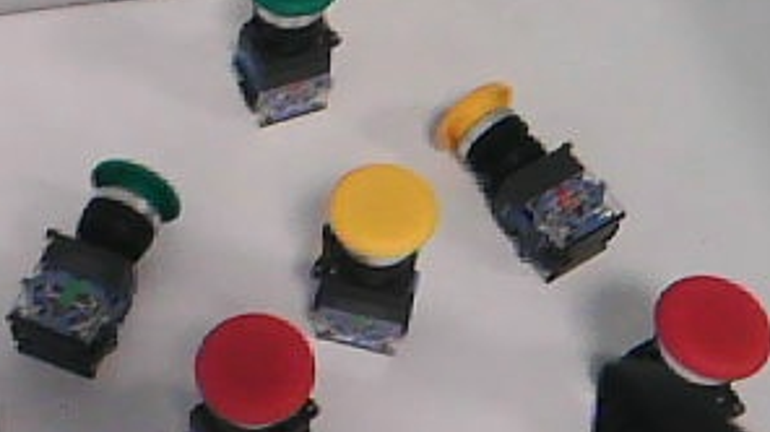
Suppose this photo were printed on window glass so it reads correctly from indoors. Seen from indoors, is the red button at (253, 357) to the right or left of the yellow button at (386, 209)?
Left
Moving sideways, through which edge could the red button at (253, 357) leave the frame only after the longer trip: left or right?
Right
